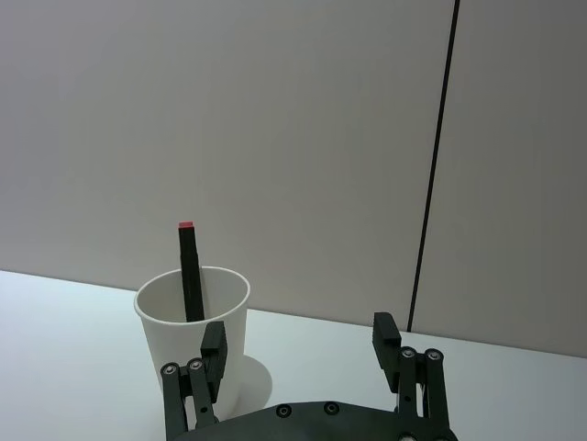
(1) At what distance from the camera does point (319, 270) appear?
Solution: It's roughly 16.9 in from the lens.
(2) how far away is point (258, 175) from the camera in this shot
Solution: 16.0 in or so.
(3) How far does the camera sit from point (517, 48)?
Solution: The camera is 12.1 in from point (517, 48).
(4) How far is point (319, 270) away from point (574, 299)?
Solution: About 10.4 in apart.
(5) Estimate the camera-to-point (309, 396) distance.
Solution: Roughly 13.2 in from the viewpoint.
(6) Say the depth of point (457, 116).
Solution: Its depth is about 13.3 in.
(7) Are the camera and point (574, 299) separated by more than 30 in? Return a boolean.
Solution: false
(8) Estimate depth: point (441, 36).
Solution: That's 12.6 in.
